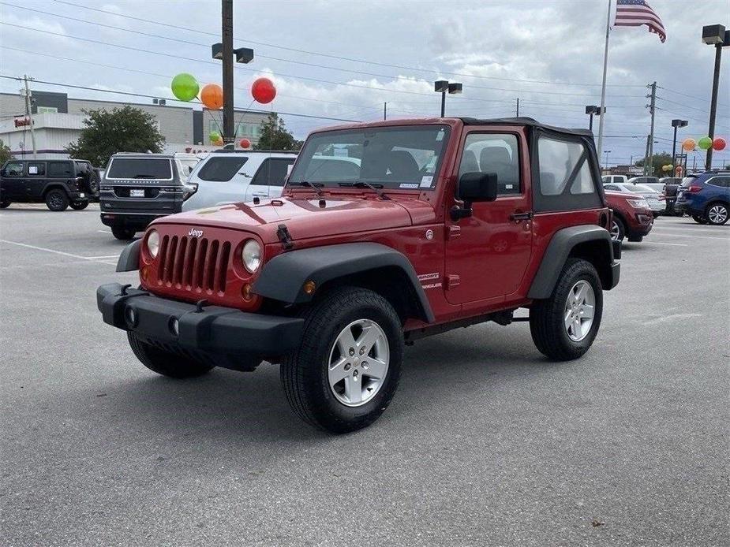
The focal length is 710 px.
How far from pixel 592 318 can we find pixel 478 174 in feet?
7.20

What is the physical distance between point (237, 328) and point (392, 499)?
1.14 meters

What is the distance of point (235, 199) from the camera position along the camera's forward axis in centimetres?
1173

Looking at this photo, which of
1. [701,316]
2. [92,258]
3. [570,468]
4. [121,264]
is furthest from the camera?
[92,258]

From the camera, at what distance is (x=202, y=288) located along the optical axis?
4.02 metres

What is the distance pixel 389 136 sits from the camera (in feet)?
16.5

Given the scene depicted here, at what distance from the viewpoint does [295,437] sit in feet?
13.3

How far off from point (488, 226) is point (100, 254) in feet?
31.0

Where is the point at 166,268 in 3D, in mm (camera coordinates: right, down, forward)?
(-1192, -31, 4258)

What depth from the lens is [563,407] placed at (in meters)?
4.61

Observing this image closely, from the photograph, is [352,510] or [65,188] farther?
[65,188]

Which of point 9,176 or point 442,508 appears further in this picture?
point 9,176

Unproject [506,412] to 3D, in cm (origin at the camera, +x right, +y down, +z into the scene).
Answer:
(90, 88, 449)

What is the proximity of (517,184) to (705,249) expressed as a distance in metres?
11.7

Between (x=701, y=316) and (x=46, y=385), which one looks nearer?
(x=46, y=385)

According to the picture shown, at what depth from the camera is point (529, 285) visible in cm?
540

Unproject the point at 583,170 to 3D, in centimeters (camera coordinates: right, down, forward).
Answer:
(186, -88, 602)

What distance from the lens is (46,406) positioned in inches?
179

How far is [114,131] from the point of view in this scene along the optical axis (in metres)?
52.5

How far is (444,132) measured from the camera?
4.82 metres

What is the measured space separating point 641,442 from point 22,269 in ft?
31.6

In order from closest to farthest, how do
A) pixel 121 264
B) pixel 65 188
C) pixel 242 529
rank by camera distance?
1. pixel 242 529
2. pixel 121 264
3. pixel 65 188

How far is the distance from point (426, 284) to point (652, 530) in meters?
1.98
